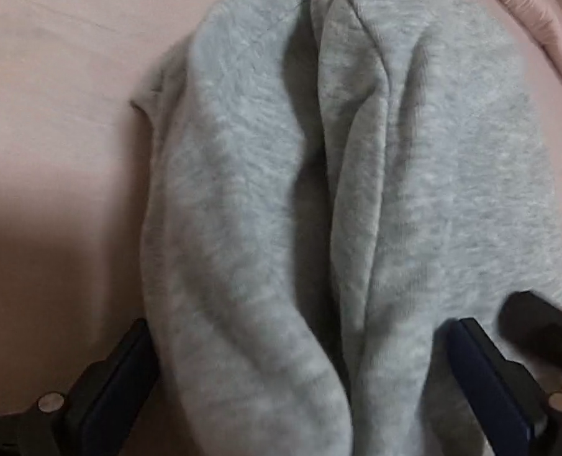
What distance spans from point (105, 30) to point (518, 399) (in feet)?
0.523

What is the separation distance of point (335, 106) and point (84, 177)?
0.074 metres

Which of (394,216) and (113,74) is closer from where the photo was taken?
(394,216)

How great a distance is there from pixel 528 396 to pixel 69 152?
5.25 inches

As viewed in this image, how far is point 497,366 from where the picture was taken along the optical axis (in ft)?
0.254

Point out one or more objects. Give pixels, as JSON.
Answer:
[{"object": "grey sweatshirt-fabric garment", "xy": [341, 186]}]

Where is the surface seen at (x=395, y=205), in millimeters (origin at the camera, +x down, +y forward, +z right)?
(-5, 90, 27)

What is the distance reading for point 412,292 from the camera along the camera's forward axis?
0.286 ft

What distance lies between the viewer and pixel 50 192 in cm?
9.4

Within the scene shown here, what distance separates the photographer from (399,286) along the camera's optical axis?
8.8 cm

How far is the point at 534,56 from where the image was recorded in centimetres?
44.7

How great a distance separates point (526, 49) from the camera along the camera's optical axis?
424mm

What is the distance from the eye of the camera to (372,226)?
0.090 meters

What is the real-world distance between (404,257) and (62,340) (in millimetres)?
91

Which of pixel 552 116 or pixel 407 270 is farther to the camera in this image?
pixel 552 116

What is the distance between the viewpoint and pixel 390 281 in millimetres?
88

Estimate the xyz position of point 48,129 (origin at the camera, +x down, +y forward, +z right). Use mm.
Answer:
(-28, 96, -69)
